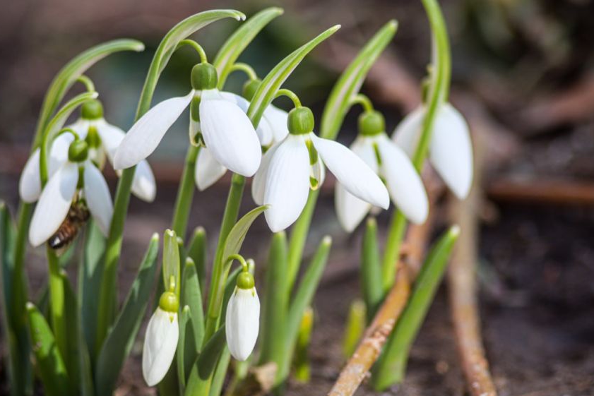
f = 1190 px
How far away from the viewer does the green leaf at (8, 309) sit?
42cm

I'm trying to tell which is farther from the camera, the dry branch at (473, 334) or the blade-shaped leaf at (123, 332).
the dry branch

